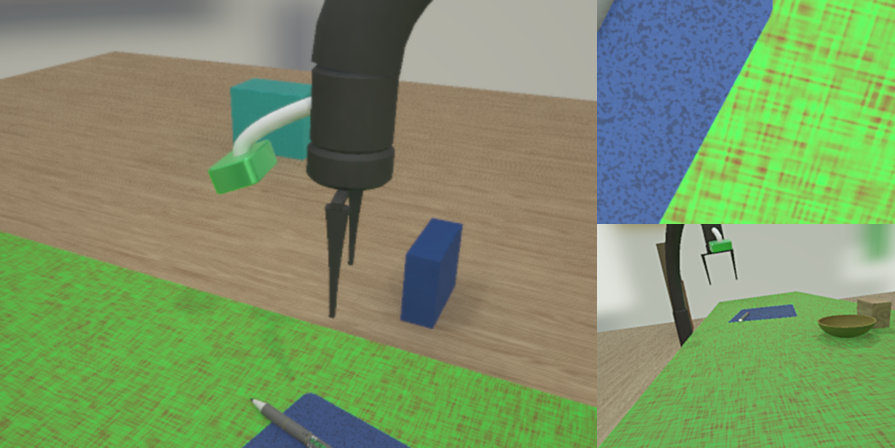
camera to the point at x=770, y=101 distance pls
Its depth is about 256 mm.
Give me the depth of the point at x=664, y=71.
Roughly 251 mm.
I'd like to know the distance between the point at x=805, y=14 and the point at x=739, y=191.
Estimated: 72 mm.
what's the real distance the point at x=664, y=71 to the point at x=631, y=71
Roughly 12 mm in a straight line.
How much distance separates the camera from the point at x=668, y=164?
The point at x=668, y=164 sits about 265 mm away.
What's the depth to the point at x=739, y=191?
269 mm or so.
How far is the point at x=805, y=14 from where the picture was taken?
Estimated at 244 mm.
